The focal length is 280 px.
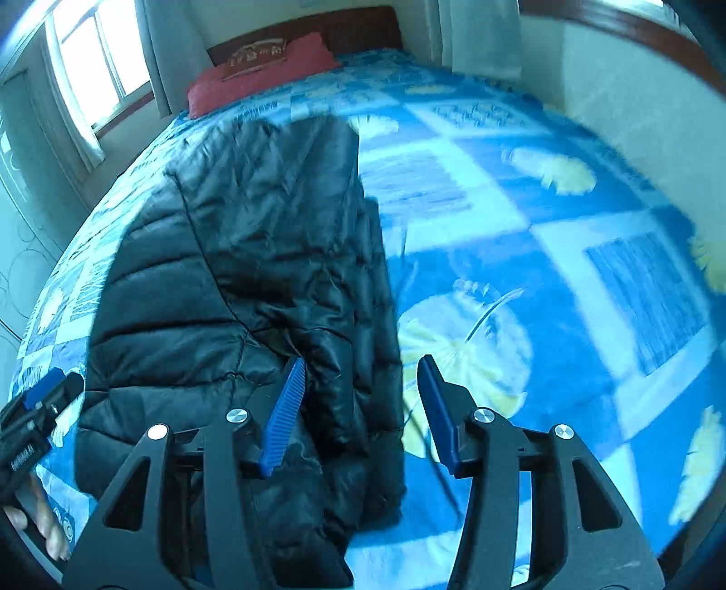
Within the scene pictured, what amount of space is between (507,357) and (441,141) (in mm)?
341

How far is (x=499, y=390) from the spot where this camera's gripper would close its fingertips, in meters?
0.104

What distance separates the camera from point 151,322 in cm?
13.7

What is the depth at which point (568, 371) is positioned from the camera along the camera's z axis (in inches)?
6.34

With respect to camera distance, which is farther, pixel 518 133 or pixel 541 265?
pixel 518 133

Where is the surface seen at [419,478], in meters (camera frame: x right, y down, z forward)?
(0.035, 0.116, 0.145)

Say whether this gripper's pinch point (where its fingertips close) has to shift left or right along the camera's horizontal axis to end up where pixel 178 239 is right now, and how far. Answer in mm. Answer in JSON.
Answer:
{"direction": "left", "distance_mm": 124}

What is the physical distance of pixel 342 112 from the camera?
0.523m

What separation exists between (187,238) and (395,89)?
712 millimetres

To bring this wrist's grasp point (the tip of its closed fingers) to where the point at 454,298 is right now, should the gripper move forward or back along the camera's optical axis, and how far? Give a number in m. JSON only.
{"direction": "forward", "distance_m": 0.087}

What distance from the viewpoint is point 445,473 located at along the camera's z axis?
0.145 metres

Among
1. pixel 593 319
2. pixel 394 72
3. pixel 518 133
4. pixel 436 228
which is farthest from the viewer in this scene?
pixel 394 72

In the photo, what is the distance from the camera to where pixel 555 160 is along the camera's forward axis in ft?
1.012

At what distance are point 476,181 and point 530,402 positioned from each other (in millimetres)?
255

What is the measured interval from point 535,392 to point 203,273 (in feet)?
0.760

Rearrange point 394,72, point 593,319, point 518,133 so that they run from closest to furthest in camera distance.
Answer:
point 593,319
point 518,133
point 394,72

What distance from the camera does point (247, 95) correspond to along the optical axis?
3.207ft

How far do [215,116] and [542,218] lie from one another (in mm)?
1188

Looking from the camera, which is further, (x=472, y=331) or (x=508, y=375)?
(x=472, y=331)

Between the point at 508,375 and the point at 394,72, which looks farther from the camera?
the point at 394,72

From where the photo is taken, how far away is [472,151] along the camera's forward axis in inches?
13.53

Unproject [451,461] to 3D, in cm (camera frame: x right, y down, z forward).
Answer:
(2.3, 4.4, 6.1)

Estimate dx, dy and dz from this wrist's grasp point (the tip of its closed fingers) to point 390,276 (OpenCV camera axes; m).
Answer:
(0.022, -0.051, 0.110)

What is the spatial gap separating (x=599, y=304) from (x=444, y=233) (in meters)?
0.166

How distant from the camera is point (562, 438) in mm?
55

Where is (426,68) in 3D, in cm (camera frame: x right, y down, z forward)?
(24.2, -86.7, 79.8)

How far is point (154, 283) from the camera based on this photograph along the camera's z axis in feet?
0.475
